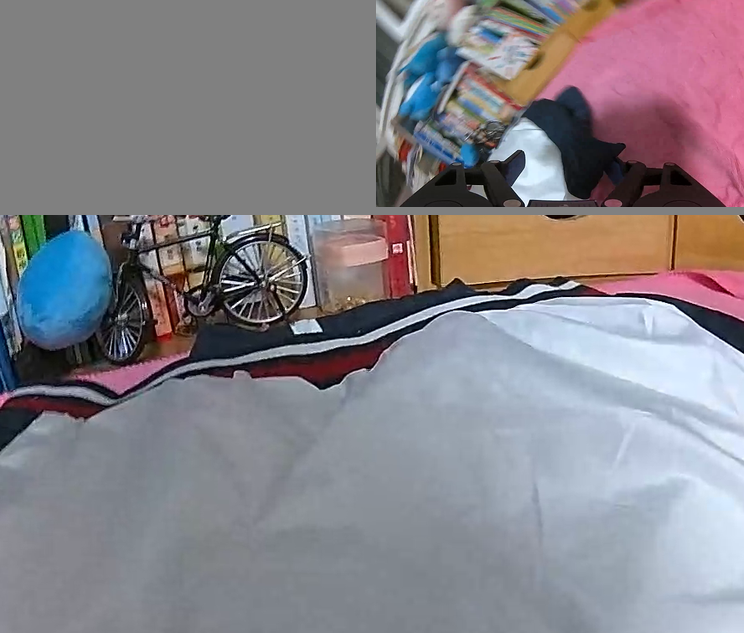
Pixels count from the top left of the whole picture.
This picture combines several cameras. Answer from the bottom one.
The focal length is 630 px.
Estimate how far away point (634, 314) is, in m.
0.265
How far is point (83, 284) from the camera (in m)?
0.348
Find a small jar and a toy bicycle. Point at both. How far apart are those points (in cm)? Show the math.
Small jar: at (349, 263), depth ~ 42.3 cm
Toy bicycle: at (212, 280), depth ~ 40.8 cm
Difference in the image plane ~ 9.7 cm
Depth difference = 42.3 - 40.8 = 1.5 cm
Straight-line distance = sqrt(difference in the image plane**2 + depth difference**2) = sqrt(9.7**2 + 1.5**2) = 9.8 cm
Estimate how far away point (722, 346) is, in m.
0.246
